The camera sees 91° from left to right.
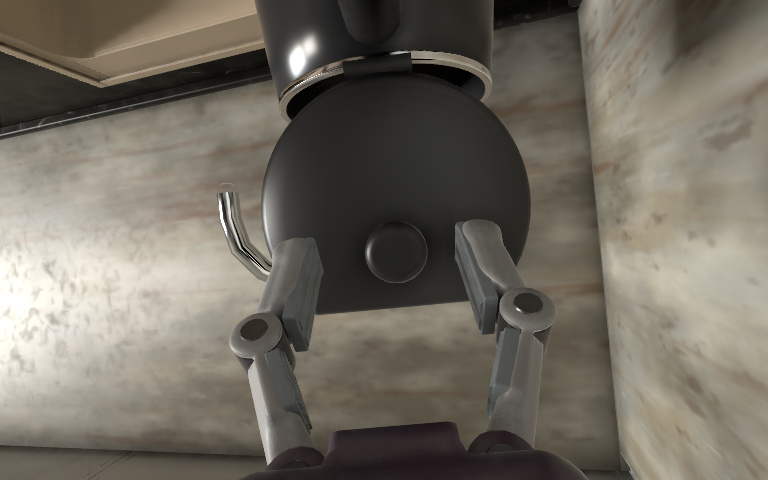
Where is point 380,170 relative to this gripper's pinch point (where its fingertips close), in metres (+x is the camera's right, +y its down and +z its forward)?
(-0.003, -0.036, 0.035)

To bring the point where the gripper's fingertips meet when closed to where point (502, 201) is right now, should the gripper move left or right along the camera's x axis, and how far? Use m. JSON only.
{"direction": "right", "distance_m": 0.048}

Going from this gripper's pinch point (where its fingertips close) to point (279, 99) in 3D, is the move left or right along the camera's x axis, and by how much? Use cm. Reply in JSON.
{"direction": "left", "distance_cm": 5.5}

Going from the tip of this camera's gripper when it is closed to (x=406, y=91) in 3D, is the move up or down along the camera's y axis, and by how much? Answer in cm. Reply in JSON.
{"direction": "up", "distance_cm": 6.7}

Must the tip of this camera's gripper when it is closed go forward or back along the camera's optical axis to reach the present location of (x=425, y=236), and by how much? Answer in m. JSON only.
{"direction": "forward", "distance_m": 0.038}

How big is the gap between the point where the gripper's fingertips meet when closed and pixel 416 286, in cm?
4.8

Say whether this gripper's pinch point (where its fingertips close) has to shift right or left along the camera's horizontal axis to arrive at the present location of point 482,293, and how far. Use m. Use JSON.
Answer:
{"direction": "right", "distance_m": 0.024}

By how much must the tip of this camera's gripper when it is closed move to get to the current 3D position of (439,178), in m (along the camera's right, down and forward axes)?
(0.021, -0.033, 0.034)

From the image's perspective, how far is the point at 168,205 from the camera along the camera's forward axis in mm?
640

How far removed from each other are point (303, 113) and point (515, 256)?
10.9 centimetres

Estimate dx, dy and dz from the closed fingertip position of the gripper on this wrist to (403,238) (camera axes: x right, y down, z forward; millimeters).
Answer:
(6, -8, 20)

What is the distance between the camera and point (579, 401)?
501 millimetres

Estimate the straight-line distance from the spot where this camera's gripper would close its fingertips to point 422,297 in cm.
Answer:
5.3

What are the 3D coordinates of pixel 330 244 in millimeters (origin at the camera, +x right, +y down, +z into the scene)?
(-23, 2, 161)

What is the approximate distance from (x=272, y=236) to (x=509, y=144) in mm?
108

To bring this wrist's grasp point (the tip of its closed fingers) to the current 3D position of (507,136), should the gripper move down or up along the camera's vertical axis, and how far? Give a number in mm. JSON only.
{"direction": "up", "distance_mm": 50}

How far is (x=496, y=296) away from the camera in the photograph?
0.095 m

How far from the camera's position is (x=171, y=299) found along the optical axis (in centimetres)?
64.6

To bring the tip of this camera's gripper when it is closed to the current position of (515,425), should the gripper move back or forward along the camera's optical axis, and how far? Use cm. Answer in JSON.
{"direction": "back", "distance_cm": 4.7}

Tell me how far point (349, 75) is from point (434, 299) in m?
0.102
